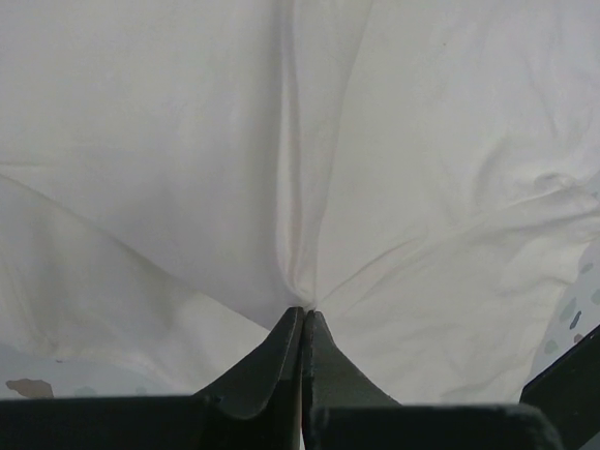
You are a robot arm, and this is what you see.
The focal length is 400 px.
Is 1 in more than the distance from the fingertips to the cloth at column 300, row 155? True or false?
=> false
